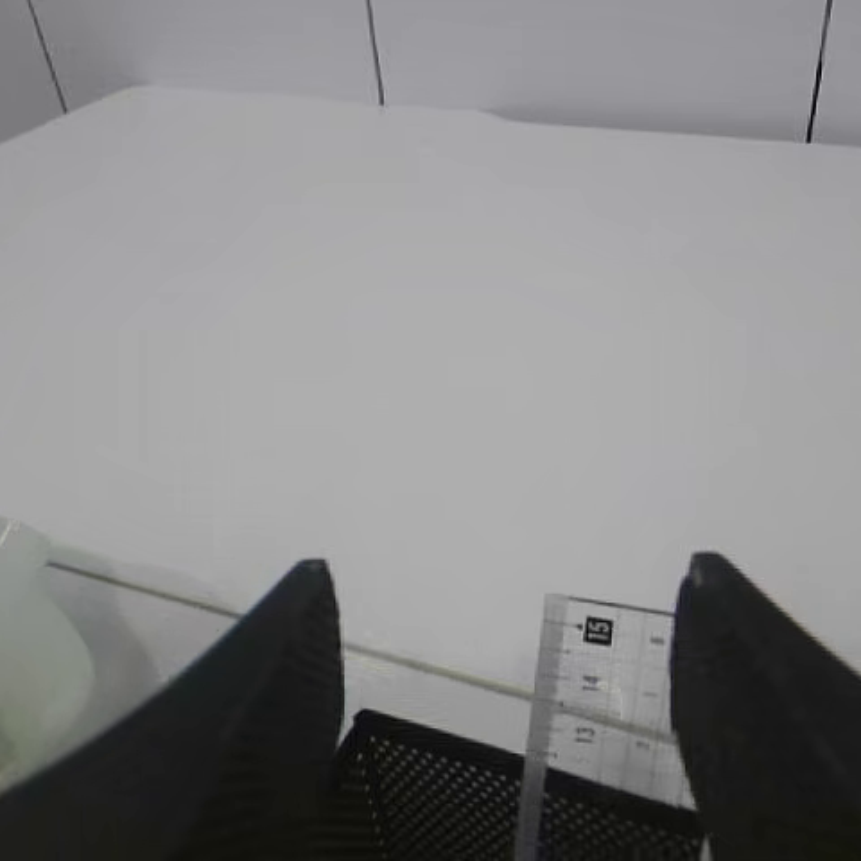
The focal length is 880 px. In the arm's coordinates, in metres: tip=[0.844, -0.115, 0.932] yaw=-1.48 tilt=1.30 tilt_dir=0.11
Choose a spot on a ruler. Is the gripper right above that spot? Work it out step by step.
Ruler: pixel (600, 700)
Going straight down, the gripper lands at: (516, 809)
Error right in the picture ≈ 0.016 m
Error up in the picture ≈ 0.010 m
Picture right, in the arm's axes = (cos(yaw), sin(yaw)) = (cos(-1.48), sin(-1.48)) = (0.091, -0.996)
Picture up, in the arm's axes = (-sin(yaw), cos(yaw)) = (0.996, 0.091)
Move = error right * picture right + error up * picture up = 0.016 * (0.091, -0.996) + 0.010 * (0.996, 0.091) = (0.011, -0.015) m
New position = tip + move = (0.844, -0.115) + (0.011, -0.015) = (0.855, -0.130) m
Distance to move = sqrt(0.011^2 + (-0.015)^2) = 0.019 m
Lined up (within 0.02 m)? 0.019 < 0.02, so yes
